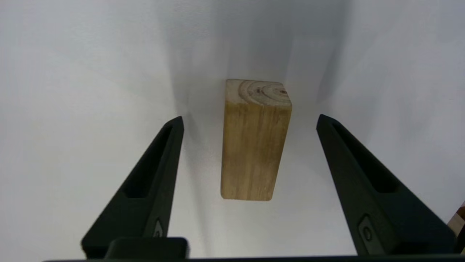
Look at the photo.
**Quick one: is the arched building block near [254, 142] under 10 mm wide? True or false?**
false

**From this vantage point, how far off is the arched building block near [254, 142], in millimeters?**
About 104 mm from the camera.

